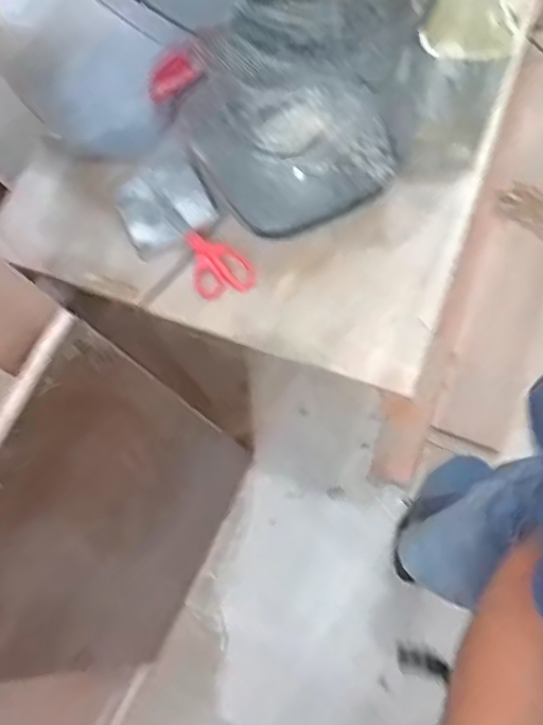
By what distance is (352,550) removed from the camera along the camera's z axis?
4.594 ft

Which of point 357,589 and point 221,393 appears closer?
point 357,589

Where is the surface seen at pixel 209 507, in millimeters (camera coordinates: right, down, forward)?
(-104, 247, 1240)

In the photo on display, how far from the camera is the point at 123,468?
1021 mm

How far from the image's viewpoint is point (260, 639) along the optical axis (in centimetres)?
138.6

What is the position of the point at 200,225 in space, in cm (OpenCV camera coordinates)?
(-9.4, -18.3, 94.6)

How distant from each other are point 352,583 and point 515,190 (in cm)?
88.2

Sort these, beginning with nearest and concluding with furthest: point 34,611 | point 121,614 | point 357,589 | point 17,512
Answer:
point 17,512
point 34,611
point 121,614
point 357,589

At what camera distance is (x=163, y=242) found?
950 mm

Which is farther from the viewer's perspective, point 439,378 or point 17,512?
point 439,378

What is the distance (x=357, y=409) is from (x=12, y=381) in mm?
826

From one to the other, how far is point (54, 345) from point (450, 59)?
52.0 centimetres

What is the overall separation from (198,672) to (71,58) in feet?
3.572

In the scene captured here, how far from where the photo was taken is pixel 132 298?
0.932 meters

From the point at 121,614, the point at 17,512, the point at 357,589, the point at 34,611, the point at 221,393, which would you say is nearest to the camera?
the point at 17,512

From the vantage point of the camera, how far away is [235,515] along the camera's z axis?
4.720ft

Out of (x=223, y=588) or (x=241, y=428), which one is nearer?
(x=223, y=588)

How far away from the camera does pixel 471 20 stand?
894 mm

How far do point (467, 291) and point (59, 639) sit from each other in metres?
0.973

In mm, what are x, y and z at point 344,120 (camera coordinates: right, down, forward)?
(98, -327, 937)

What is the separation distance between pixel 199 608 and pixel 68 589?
446 millimetres

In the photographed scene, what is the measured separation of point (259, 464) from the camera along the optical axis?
57.68 inches

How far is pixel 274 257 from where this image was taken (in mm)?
938
